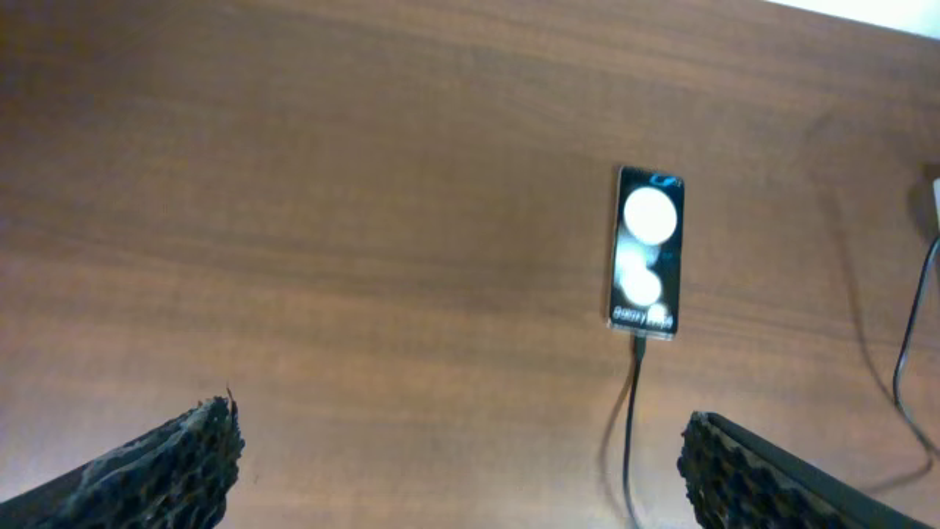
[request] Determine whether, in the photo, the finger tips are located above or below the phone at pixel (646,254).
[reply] Below
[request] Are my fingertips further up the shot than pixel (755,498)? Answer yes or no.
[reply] Yes
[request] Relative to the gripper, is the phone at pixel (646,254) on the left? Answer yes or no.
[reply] No
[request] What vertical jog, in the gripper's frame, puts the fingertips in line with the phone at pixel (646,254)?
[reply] 4.9 inches down
